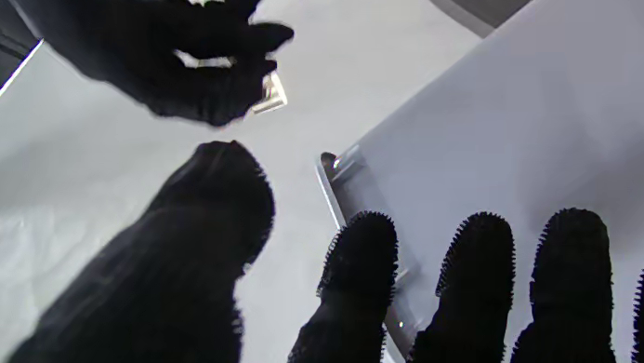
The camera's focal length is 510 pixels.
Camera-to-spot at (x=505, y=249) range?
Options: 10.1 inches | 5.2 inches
5.2 inches
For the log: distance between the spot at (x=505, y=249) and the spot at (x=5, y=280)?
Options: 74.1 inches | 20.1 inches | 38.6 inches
38.6 inches
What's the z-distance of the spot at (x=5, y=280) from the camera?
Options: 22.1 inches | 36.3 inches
36.3 inches
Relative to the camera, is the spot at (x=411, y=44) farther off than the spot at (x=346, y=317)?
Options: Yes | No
Yes
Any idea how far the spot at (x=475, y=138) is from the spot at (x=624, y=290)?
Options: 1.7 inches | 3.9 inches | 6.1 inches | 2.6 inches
3.9 inches
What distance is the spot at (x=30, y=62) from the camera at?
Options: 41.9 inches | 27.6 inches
41.9 inches
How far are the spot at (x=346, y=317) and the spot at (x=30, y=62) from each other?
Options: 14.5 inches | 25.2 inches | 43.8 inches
43.8 inches
